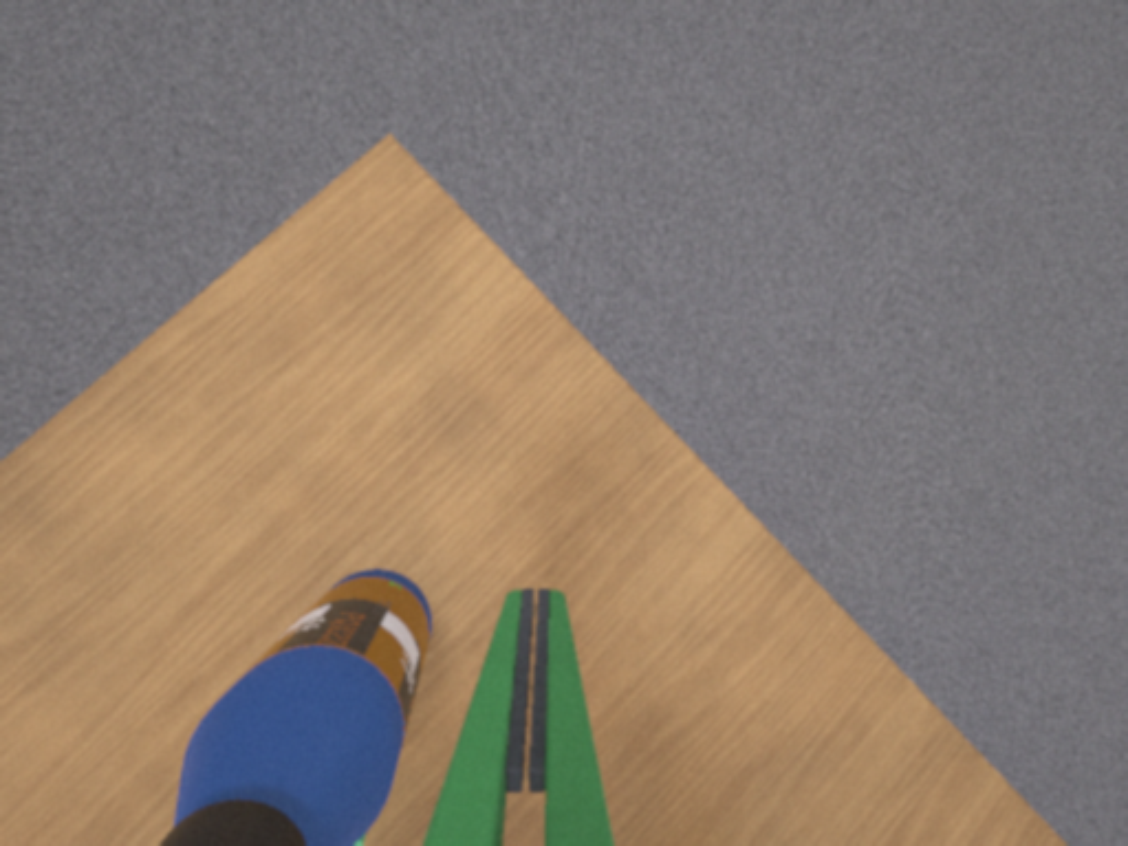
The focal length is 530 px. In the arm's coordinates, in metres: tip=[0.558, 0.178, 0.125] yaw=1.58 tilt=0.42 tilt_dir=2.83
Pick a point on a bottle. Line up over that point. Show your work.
Bottle: pixel (311, 725)
Going straight down, the gripper lands at: (504, 504)
Offset right in the image ≈ -0.050 m
Offset up in the image ≈ -0.038 m
Image right, in the arm's axes = (cos(yaw), sin(yaw)) = (cos(1.58), sin(1.58)) = (-0.009, 1.000)
Image up, in the arm's axes = (-sin(yaw), cos(yaw)) = (-1.000, -0.009)
Move = offset right × image right + offset up × image up = -0.050 × (-0.009, 1.000) + (-0.038) × (-1.000, -0.009) = (0.038, -0.050) m
Goal = tip + move = (0.558, 0.178) + (0.038, -0.050) = (0.596, 0.128) m
Distance to move = √(0.038² + (-0.050)²) = 0.063 m
Lined up already (within 0.02 m)? 0.063 ≥ 0.02, so no
